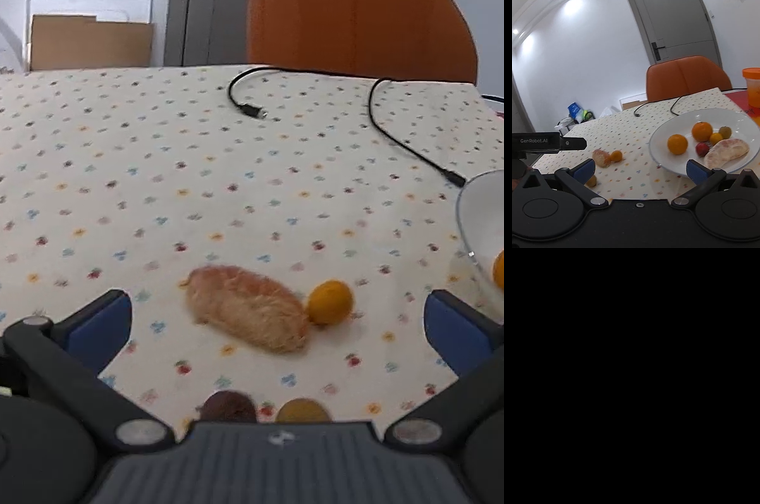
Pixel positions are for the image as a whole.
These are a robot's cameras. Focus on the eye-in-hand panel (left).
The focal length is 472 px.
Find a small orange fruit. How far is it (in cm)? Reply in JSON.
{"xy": [331, 302], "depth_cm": 24.8}
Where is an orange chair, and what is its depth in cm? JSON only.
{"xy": [358, 15], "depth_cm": 72.4}
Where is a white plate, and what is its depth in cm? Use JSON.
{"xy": [482, 198], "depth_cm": 33.4}
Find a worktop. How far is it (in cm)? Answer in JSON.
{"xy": [65, 179], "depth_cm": 32.0}
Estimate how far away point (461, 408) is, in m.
0.063
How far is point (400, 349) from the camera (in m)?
0.245
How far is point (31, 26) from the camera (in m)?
1.420
